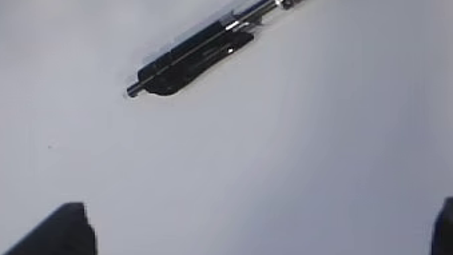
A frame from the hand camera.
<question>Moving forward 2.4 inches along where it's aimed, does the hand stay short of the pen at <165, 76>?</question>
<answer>yes</answer>
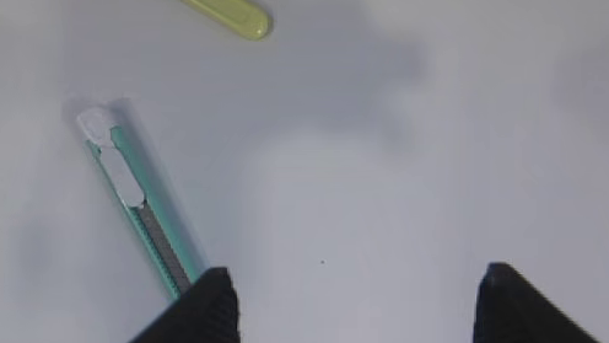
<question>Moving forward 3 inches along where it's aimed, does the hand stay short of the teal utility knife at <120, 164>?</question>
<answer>yes</answer>
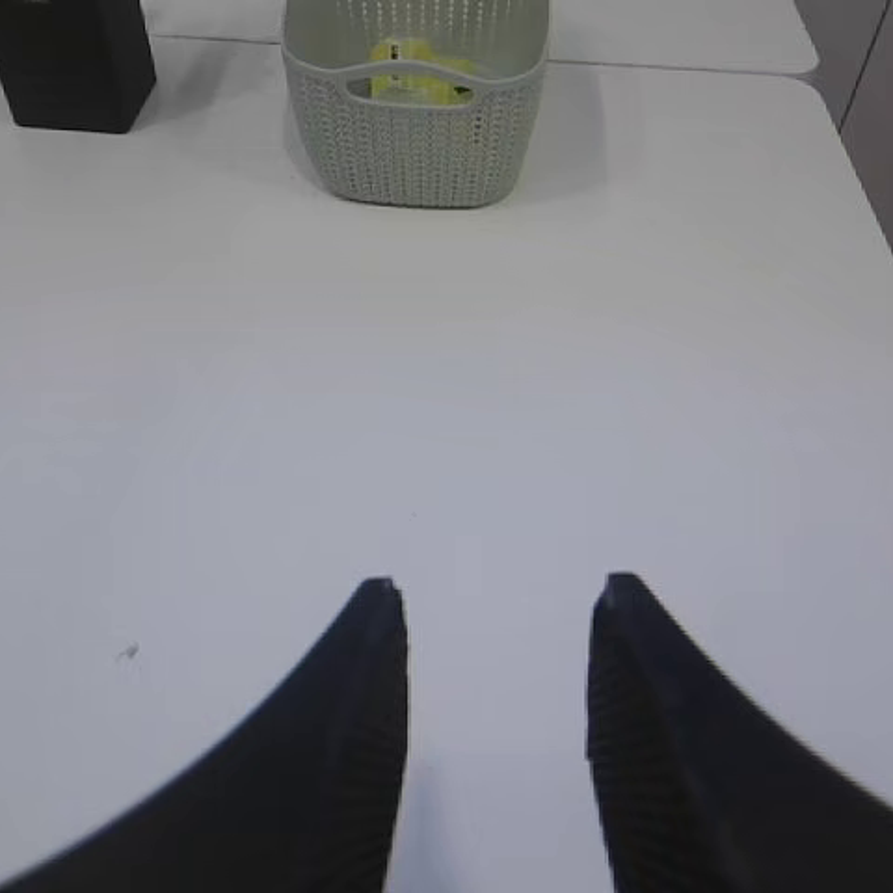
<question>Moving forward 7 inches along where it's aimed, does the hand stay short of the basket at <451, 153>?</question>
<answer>yes</answer>
